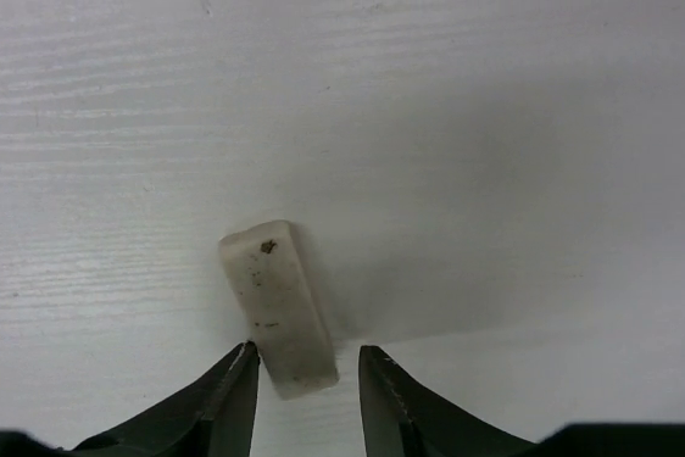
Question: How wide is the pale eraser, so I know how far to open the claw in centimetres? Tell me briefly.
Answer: Around 2.0 centimetres across.

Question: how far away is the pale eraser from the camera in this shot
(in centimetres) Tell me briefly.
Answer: Depth: 12.7 centimetres.

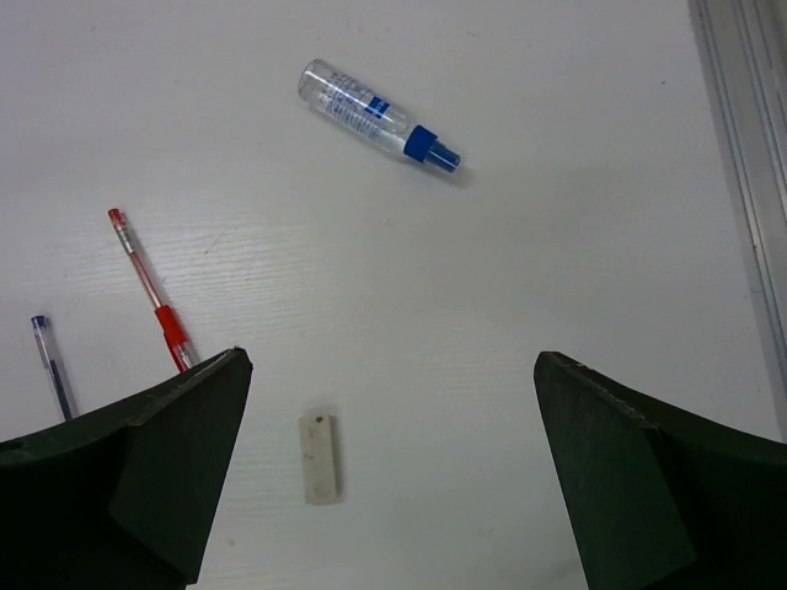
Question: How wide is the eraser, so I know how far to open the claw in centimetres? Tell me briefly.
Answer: Around 2.0 centimetres across.

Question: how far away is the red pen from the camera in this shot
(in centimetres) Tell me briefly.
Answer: Depth: 32.6 centimetres.

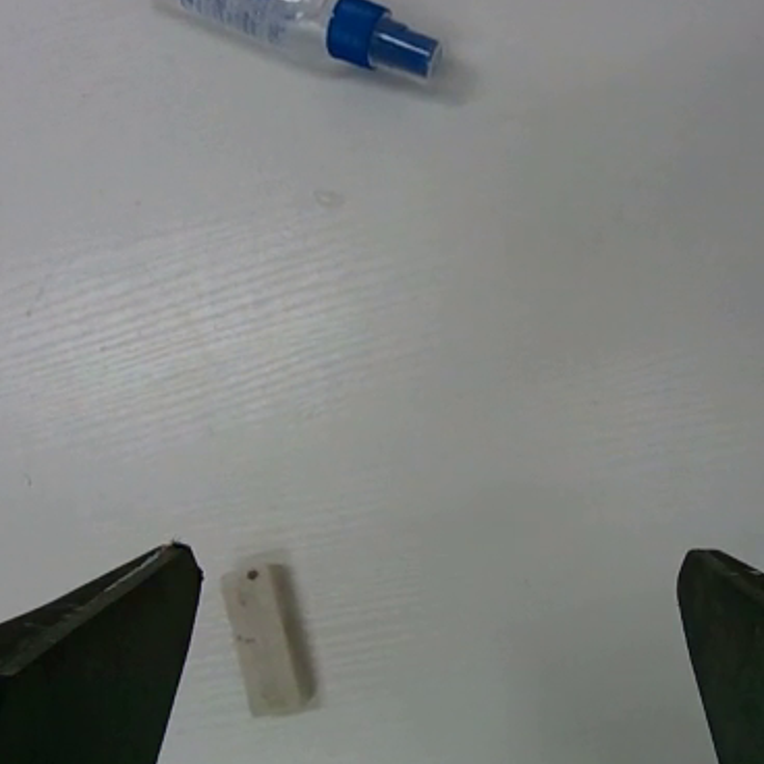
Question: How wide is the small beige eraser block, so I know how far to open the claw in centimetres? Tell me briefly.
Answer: Around 2.3 centimetres across.

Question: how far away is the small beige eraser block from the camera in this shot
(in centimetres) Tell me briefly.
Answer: Depth: 29.8 centimetres.

